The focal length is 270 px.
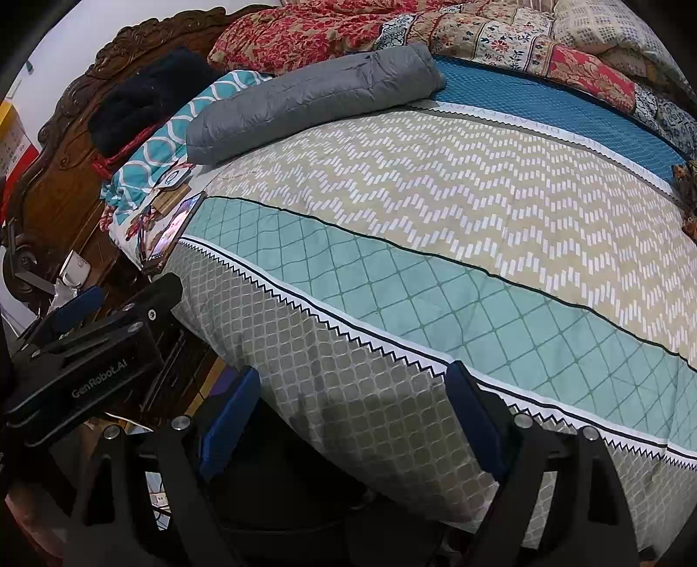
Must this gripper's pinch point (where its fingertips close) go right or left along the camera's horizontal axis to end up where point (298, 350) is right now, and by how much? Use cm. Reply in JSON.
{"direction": "left", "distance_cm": 4.1}

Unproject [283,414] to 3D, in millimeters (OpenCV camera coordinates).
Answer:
(-52, 93, 193)

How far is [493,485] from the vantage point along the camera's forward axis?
11.8cm

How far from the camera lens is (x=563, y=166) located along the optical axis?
0.23 metres

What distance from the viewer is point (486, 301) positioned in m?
0.19

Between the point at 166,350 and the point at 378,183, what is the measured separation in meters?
0.80

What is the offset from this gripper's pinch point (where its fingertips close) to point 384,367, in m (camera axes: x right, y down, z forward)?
(0.023, 0.013, 0.054)

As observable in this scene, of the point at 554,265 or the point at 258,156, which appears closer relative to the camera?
the point at 554,265

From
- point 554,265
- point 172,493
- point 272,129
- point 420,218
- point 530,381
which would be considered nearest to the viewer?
point 172,493

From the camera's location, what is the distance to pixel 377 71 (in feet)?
1.01

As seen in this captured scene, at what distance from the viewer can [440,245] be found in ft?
0.73

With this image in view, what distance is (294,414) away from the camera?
188mm

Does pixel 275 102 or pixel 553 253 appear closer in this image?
pixel 553 253

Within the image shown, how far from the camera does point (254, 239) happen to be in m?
0.28

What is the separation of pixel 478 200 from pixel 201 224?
351 mm

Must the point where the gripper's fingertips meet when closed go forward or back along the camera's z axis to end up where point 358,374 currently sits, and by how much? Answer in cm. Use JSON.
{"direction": "forward", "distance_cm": 5.7}

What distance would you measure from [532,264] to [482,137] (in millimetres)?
219

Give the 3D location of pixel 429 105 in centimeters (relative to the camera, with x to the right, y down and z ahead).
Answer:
(13.5, -32.2, 35.6)

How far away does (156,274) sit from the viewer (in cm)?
33.3

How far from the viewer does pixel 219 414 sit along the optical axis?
7.2 cm

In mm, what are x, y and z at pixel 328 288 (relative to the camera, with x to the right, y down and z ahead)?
(-18, -7, 230)

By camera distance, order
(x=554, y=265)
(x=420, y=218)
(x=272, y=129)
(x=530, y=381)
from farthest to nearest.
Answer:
(x=272, y=129) → (x=420, y=218) → (x=554, y=265) → (x=530, y=381)

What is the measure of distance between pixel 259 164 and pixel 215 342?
0.916 feet

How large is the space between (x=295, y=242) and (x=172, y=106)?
2.439 feet

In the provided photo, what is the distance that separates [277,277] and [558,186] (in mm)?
325

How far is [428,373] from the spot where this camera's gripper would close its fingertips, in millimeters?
69

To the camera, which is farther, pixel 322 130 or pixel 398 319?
pixel 322 130
